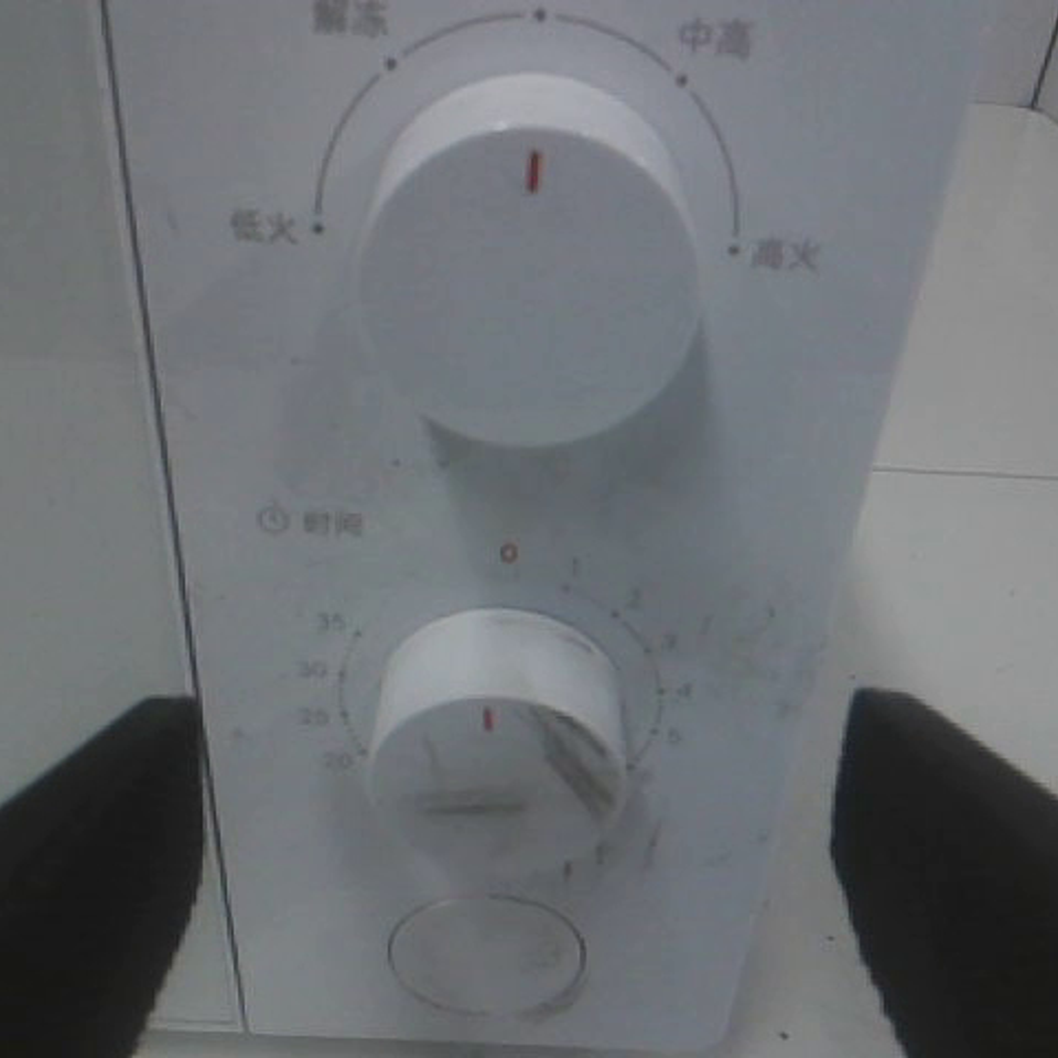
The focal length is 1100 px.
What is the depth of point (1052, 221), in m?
0.72
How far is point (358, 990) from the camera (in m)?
0.21
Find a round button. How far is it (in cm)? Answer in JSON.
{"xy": [468, 953], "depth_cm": 20.1}
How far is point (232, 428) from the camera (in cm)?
14.4
